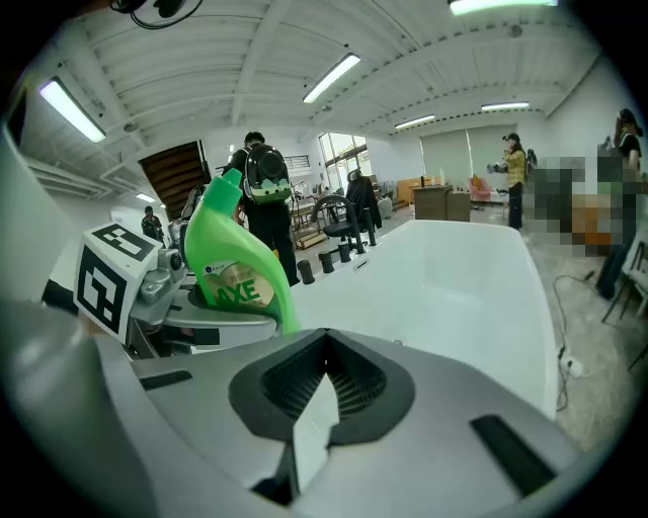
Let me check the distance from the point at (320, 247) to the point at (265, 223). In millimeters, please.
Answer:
approx 1544 mm
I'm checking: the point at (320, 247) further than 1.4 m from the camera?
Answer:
yes
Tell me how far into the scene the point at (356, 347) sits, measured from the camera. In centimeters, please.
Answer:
It's about 7.2 cm away.
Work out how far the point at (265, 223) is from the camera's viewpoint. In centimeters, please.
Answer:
I'd estimate 126.9 cm.
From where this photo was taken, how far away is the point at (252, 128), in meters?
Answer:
Maybe 2.381 m.
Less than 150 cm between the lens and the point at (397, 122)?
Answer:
no
